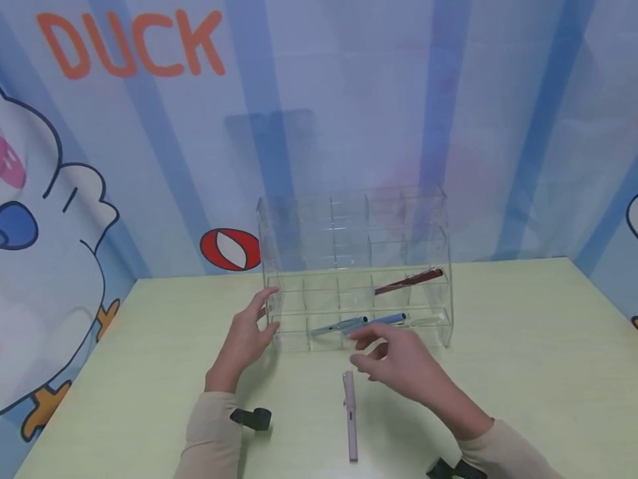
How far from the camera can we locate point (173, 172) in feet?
2.051

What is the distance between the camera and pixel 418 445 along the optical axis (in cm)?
48.7

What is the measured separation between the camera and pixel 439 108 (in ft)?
1.888

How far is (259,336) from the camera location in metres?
0.529

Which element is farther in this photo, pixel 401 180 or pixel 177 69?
pixel 401 180

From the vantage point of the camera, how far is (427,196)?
2.106ft

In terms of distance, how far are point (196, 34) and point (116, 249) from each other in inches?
19.68

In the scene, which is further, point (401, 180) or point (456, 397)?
point (401, 180)

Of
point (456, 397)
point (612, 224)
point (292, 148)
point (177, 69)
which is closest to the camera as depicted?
point (456, 397)

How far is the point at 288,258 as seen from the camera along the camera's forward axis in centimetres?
75.2

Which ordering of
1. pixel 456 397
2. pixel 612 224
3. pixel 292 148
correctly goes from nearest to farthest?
pixel 456 397 < pixel 292 148 < pixel 612 224

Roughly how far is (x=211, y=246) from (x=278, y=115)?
0.351 metres

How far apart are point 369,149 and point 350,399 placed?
0.452 metres

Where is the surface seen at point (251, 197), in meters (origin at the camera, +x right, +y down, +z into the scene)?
(-0.131, -0.089, 0.659)

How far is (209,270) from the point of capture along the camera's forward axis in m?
0.805

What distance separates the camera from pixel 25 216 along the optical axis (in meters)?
0.483

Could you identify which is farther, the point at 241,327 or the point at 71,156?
the point at 71,156

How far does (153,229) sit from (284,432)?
50.3cm

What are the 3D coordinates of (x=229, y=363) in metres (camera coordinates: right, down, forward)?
(-0.127, 0.194, 0.484)

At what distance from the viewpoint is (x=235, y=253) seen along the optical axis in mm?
756

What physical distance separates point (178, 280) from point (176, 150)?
36.0 cm

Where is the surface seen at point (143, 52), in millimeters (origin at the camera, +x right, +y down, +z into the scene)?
(-255, -299, 492)

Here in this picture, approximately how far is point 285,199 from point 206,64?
0.270 meters
